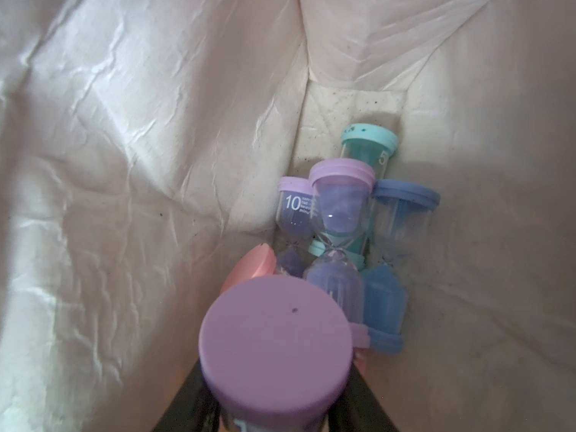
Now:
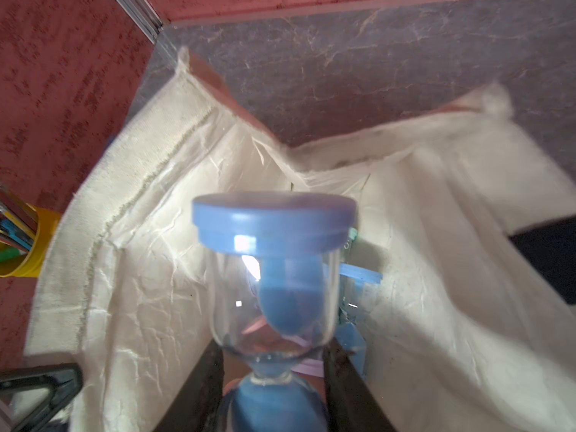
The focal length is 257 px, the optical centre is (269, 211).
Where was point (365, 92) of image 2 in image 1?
out of view
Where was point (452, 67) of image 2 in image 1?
out of view
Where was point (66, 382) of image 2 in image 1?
moved
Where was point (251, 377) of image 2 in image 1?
moved
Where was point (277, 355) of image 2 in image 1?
moved
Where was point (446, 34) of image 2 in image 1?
out of view
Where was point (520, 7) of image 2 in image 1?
out of view
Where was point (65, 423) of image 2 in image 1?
moved
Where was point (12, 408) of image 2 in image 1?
out of view
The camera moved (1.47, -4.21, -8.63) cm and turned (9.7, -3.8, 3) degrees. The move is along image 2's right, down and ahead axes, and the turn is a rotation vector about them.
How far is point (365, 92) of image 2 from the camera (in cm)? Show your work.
Same point in image 1: out of view, so can't triangulate
Depth by eye ≈ 35.4 cm
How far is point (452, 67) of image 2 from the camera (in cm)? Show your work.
Same point in image 1: out of view, so can't triangulate
Depth by eye ≈ 32.3 cm
